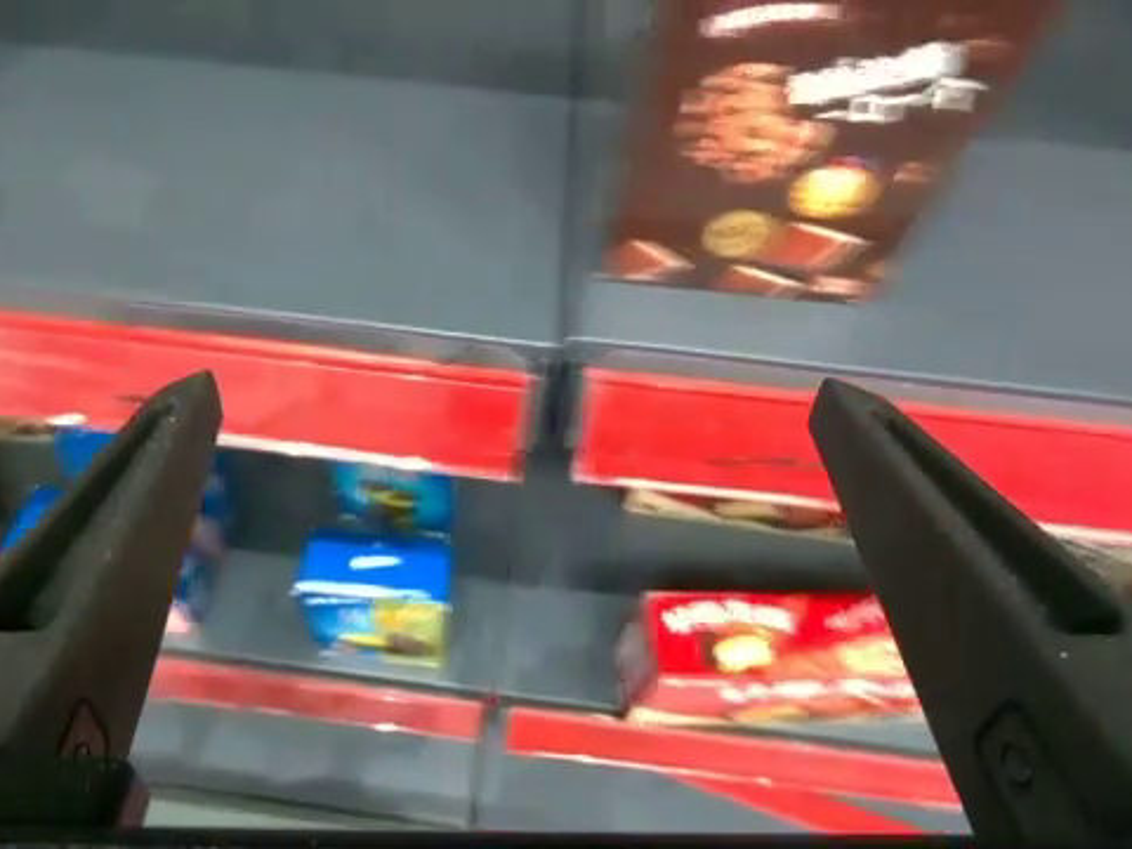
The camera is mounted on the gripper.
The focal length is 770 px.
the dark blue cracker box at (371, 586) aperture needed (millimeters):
97
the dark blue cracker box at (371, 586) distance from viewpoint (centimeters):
47.7
